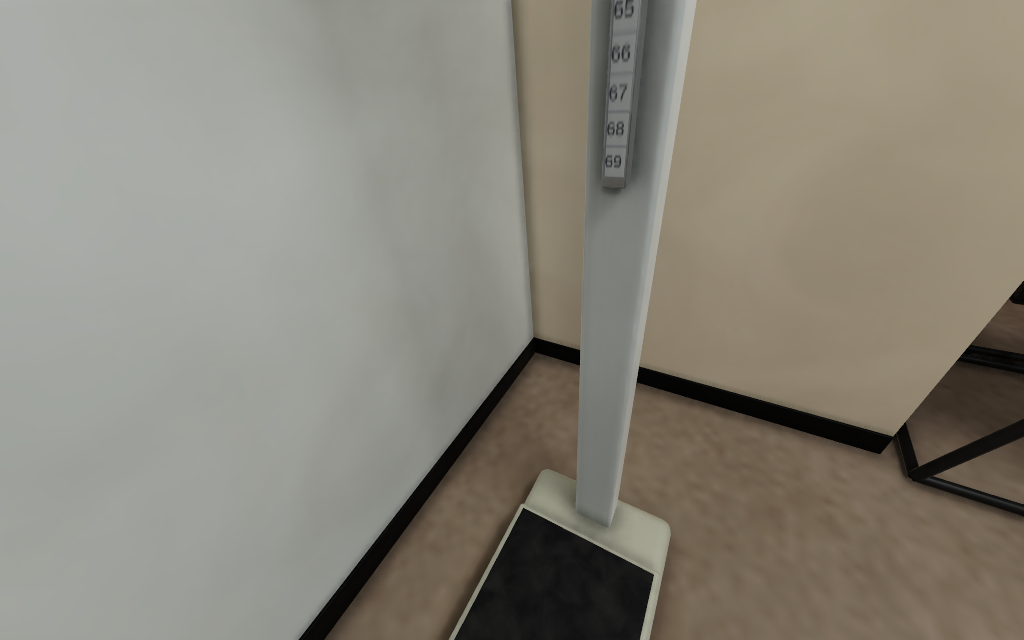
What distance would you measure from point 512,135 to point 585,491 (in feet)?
2.500

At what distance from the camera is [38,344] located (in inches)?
11.77

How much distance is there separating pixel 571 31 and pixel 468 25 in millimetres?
204

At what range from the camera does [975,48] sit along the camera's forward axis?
49.0cm

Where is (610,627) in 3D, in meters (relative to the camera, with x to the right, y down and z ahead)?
(0.152, 0.474, 0.565)

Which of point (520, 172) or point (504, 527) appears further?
point (520, 172)

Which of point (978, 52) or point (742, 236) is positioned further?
point (742, 236)

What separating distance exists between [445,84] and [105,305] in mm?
546

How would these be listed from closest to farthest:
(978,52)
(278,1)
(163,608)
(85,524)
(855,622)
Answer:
(85,524)
(278,1)
(163,608)
(978,52)
(855,622)

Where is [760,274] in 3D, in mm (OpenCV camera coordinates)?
(523, -96, 772)

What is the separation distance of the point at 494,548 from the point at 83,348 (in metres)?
0.714

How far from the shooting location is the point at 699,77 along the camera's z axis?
2.119 ft

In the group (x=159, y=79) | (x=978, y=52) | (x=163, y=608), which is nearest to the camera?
(x=159, y=79)

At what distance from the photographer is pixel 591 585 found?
61.1 centimetres

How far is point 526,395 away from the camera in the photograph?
1093 mm

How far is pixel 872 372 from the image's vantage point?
2.525 feet

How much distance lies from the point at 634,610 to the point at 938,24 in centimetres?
94.2

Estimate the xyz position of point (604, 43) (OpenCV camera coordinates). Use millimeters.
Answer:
(72, -216, 287)

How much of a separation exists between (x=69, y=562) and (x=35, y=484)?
0.092 m

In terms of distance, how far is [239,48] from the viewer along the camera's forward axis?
0.369m

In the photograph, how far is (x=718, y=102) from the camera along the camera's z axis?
2.138ft

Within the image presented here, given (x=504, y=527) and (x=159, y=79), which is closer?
(x=159, y=79)

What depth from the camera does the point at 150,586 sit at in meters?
0.408
